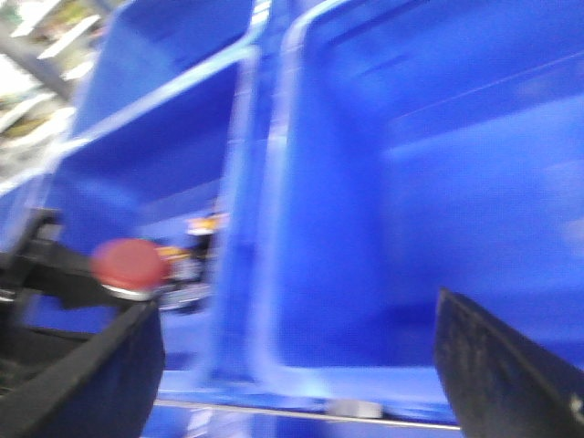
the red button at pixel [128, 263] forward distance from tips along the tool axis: 13 cm.
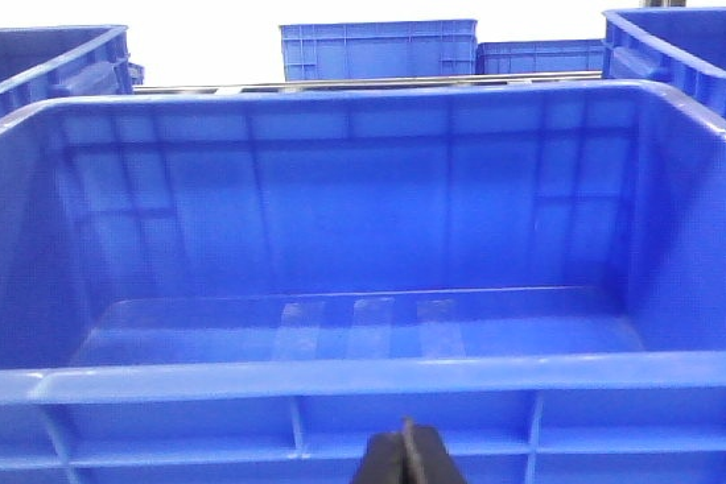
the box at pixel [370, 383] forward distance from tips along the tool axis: 6 cm.
